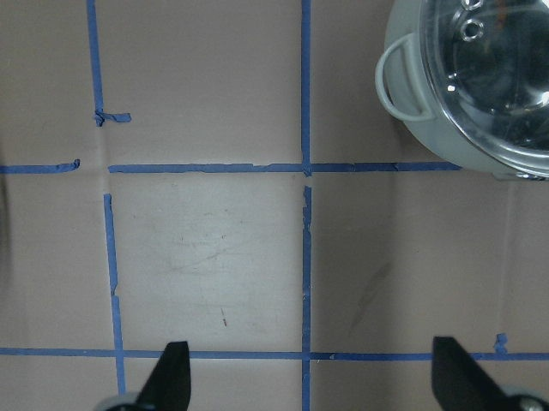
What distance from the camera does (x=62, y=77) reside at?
0.455 m

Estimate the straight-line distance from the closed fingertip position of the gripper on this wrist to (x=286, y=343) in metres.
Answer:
0.358

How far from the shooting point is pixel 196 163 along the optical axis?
46.6 centimetres

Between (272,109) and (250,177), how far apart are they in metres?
0.083

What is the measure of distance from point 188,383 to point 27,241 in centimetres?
44.5

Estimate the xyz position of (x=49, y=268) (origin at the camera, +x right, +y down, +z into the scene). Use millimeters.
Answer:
(-287, 80, 495)

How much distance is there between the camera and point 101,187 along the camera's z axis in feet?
1.560

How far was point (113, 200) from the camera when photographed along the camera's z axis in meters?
0.477

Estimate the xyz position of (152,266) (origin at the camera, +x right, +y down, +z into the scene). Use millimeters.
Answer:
(-156, 77, 490)

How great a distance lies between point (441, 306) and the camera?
1.586 ft

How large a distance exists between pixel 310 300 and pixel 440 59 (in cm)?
30.5

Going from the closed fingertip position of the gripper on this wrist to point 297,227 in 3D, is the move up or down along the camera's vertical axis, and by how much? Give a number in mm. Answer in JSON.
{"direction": "up", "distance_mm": 31}

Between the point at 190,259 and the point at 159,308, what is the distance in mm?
77

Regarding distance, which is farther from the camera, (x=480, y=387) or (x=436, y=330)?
(x=436, y=330)

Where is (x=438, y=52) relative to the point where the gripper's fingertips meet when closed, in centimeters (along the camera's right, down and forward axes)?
(11.5, -17.9, 15.2)

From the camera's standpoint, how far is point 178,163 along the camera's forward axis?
1.531 feet

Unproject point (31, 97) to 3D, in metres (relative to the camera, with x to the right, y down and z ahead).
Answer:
(-0.288, -0.126, 0.460)

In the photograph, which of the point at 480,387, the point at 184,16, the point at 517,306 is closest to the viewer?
the point at 480,387

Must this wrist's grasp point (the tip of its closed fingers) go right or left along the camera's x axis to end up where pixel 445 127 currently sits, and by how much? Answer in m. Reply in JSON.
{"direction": "right", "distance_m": 0.126}

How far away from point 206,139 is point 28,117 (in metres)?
0.212

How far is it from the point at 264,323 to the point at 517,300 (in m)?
0.309

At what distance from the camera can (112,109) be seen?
45.9 cm

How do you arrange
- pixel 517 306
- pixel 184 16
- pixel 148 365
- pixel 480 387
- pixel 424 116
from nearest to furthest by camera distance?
pixel 480 387 → pixel 424 116 → pixel 184 16 → pixel 517 306 → pixel 148 365

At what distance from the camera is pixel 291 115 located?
452mm

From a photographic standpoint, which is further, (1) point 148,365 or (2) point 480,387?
(1) point 148,365

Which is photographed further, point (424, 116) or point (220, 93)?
point (220, 93)

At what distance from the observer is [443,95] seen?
1.024ft
